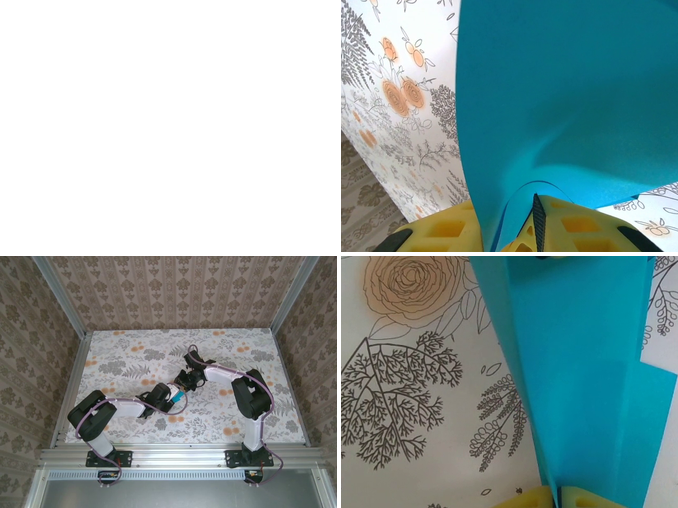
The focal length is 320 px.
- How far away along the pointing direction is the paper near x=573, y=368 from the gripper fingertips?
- 0.017 meters
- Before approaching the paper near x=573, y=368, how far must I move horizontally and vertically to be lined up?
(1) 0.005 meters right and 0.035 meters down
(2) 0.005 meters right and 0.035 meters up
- (2) 0.005 meters right and 0.035 meters up
